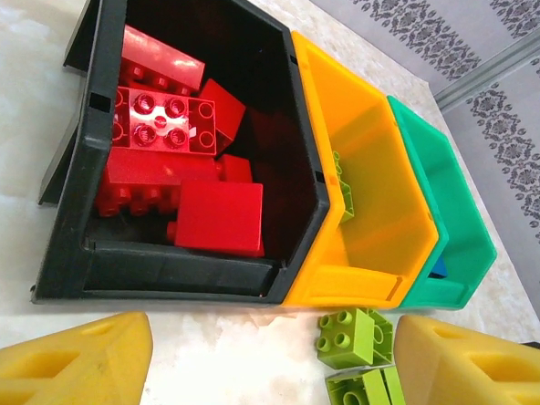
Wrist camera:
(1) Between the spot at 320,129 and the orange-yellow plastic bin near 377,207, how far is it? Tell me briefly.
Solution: Around 11.3 cm.
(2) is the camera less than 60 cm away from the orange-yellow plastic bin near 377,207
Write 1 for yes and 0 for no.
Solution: 1
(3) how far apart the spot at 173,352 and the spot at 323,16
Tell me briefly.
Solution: roughly 51.6 cm
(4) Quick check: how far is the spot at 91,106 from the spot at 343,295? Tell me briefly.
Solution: Straight line: 18.0 cm.
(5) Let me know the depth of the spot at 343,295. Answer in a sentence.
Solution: The camera is 23.1 cm from the spot at 343,295.
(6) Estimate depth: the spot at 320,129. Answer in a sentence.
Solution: That's 21.2 cm.
